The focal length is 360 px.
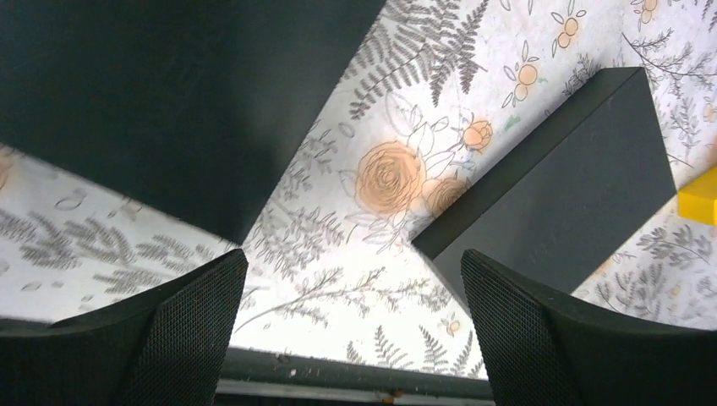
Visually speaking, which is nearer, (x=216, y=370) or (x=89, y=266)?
(x=216, y=370)

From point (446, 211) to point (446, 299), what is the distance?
0.198 feet

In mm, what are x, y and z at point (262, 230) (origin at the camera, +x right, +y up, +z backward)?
(-48, -12, -178)

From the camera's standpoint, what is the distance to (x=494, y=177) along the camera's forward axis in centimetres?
20.4

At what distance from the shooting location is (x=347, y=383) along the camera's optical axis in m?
0.229

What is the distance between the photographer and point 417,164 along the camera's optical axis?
0.196 meters

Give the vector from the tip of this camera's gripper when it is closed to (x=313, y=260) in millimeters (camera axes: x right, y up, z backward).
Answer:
(-23, -10, -43)

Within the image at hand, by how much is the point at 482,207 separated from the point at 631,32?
0.147 metres

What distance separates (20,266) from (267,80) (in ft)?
0.421

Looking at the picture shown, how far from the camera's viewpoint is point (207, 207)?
14.1 centimetres

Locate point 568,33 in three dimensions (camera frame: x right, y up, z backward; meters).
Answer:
(0.118, 0.098, -0.203)

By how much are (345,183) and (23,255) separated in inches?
5.52

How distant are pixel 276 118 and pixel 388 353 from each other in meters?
0.163

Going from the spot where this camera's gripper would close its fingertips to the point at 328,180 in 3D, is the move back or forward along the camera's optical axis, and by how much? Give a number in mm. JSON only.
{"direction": "forward", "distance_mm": 33}

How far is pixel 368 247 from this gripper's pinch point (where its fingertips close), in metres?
0.053

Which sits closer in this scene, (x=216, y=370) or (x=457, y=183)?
(x=216, y=370)

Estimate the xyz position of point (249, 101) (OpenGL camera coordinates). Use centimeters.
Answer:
(-4.1, 3.9, -13.5)

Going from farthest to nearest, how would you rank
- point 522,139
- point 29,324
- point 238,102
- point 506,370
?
1. point 522,139
2. point 29,324
3. point 238,102
4. point 506,370

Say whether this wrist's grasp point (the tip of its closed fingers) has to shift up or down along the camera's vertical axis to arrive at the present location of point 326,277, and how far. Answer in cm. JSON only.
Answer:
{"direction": "down", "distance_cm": 1.9}

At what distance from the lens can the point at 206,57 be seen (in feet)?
0.411

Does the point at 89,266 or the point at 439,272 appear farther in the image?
the point at 439,272

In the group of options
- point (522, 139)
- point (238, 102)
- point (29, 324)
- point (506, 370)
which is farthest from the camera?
point (522, 139)

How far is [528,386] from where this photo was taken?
0.299 ft

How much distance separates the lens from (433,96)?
0.614ft

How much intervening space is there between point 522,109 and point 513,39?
0.127ft

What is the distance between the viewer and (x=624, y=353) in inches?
2.31

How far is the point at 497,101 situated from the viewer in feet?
0.659
